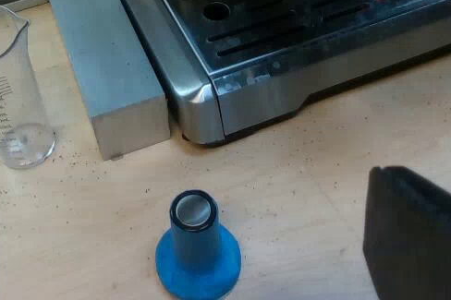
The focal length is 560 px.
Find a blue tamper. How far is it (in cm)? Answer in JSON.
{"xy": [198, 254], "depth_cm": 29.8}
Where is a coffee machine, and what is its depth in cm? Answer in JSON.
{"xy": [303, 5], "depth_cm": 39.4}
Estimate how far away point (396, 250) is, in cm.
10.6
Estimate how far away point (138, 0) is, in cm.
41.9
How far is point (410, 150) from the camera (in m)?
0.374
